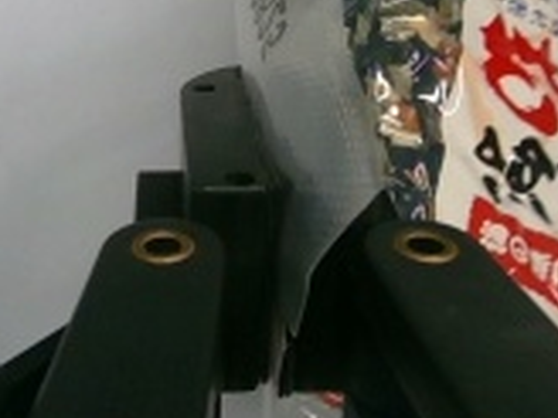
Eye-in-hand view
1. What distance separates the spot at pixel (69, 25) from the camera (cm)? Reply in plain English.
Measured from the camera, the spot at pixel (69, 25) is 16.2 cm away.
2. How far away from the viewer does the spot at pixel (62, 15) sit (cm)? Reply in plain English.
From where the picture was taken, the spot at pixel (62, 15) is about 16.3 cm away.
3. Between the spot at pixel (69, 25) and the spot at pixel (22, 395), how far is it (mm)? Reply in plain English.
The distance from the spot at pixel (22, 395) to the spot at pixel (69, 25) is 116 mm.
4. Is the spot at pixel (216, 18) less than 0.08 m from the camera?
no
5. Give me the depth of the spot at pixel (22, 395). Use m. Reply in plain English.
The depth of the spot at pixel (22, 395) is 0.065 m.
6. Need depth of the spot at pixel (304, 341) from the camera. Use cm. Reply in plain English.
The spot at pixel (304, 341) lies at roughly 8.9 cm from the camera.
